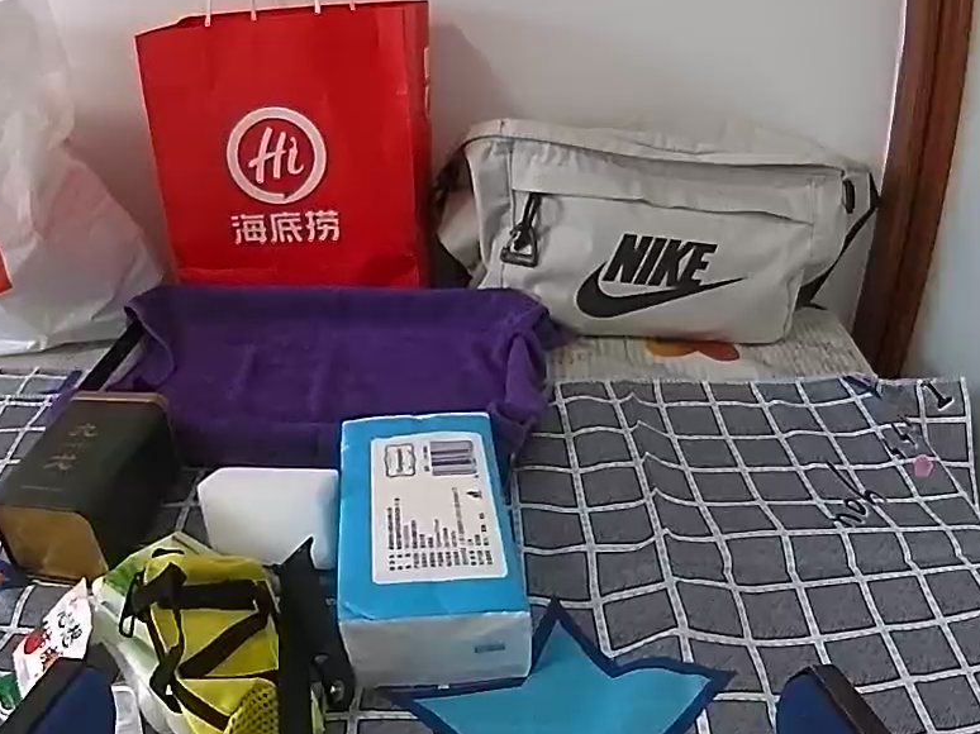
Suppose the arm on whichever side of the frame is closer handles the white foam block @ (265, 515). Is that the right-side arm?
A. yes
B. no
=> B
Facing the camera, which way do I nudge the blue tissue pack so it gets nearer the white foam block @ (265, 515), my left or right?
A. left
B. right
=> B
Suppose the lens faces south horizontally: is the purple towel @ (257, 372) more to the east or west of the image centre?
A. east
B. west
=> A
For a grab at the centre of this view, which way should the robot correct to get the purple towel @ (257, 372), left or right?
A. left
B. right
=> A
